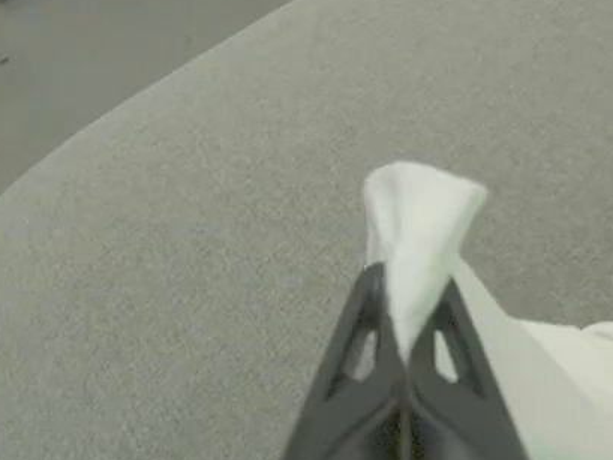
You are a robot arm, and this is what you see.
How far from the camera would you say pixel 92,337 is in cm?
32.9

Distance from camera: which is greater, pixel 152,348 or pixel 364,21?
pixel 364,21

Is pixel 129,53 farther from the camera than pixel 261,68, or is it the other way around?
pixel 129,53

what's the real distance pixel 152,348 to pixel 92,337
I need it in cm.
3.3

